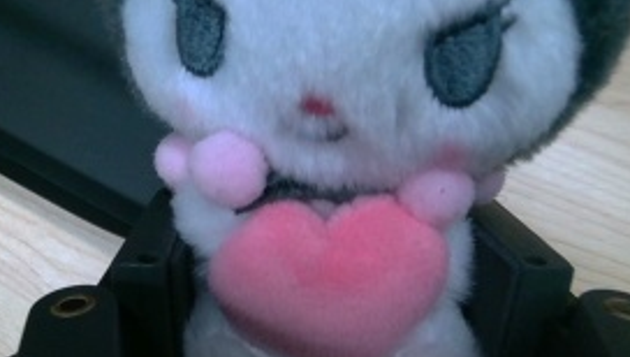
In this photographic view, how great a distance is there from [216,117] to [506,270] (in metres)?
0.048

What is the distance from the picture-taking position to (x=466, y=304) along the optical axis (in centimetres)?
8.6

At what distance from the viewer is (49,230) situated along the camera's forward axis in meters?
0.195

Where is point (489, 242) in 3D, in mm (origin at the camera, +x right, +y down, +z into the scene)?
(28, 10, 84)

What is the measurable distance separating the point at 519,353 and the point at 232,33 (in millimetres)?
63

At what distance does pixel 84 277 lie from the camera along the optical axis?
0.635ft

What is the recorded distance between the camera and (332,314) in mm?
72

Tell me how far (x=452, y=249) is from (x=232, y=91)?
0.143 ft

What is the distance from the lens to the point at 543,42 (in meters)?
0.066

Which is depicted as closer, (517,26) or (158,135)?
(517,26)

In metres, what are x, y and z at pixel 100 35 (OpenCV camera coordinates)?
(-0.087, -0.058, 0.201)

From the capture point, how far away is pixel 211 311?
0.261 feet

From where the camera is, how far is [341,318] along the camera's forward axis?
0.072 metres

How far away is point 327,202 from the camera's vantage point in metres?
0.075

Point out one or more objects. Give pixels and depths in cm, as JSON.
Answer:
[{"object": "small plush toy", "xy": [343, 98], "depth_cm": 6.6}]

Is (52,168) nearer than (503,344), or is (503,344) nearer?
(503,344)

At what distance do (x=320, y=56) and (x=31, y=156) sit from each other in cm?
17.6

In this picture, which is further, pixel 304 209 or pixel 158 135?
pixel 158 135
